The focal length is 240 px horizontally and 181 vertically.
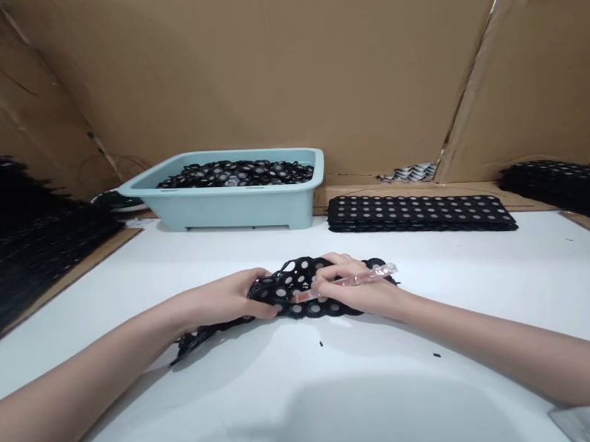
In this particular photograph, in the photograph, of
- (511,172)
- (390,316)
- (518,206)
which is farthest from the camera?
(511,172)

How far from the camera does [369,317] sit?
0.251 metres

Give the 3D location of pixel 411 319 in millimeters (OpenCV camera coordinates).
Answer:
(108, 121, 203)

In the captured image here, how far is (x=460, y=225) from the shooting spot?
379 millimetres

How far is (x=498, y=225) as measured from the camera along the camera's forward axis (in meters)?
0.369

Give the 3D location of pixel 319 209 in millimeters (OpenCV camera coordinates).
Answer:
(53, -31, 499)

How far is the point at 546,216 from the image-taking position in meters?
0.392

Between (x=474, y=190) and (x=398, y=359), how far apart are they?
0.504 metres

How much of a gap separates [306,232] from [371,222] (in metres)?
0.116

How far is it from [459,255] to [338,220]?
0.654 ft

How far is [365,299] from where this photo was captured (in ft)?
0.702

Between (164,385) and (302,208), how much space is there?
325mm

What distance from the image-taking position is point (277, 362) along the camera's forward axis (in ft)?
0.719

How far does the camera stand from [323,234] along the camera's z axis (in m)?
0.415

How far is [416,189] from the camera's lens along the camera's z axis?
1.736ft

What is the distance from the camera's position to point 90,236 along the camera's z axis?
43.5cm

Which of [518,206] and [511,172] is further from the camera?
[511,172]

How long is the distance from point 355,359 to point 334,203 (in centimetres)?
33.4

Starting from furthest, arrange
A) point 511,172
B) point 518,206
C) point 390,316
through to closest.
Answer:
point 511,172 > point 518,206 > point 390,316

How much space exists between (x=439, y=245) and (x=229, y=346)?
341mm

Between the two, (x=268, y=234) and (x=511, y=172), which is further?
(x=511, y=172)

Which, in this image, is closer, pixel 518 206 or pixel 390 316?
pixel 390 316

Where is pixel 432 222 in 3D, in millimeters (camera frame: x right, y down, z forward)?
(235, 3, 384)
